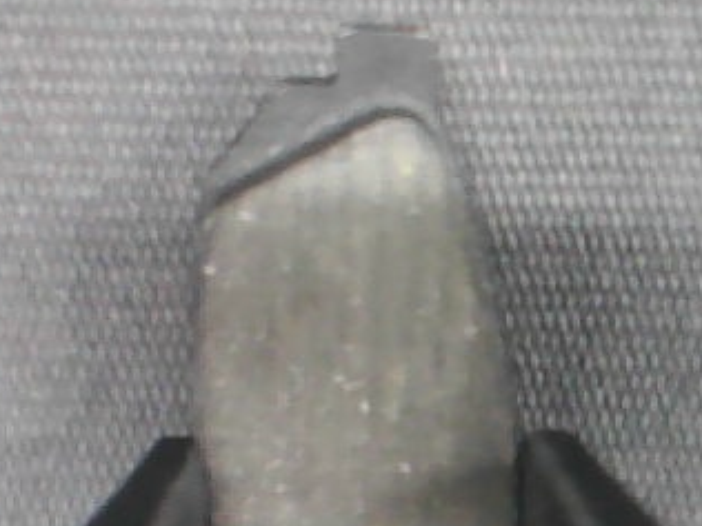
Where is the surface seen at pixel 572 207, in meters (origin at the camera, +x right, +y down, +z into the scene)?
(0.029, -0.007, 0.143)

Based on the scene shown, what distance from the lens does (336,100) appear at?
0.115m

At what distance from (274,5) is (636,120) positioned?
1.92 inches

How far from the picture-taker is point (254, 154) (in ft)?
0.378

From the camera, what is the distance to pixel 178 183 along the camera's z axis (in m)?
0.143

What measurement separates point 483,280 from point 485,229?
0.75 inches

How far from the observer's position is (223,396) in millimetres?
123

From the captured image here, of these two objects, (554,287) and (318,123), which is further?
(554,287)

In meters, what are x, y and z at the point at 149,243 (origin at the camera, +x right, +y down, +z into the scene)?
(-0.026, -0.003, 0.145)

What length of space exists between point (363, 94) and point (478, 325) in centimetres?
2.8

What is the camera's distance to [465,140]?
141mm

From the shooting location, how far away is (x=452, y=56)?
14.0cm

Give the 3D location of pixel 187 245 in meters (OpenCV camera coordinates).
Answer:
(-0.021, -0.002, 0.144)

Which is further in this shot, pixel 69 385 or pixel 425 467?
pixel 69 385

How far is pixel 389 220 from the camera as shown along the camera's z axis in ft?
0.373

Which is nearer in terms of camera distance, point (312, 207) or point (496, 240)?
point (312, 207)

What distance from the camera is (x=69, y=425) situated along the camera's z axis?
15.0 centimetres

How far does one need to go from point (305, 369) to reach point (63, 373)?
4.5 centimetres

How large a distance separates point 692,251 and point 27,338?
8.9 cm

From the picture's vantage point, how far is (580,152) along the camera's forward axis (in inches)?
5.58

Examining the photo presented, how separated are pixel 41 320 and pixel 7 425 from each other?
0.050 ft
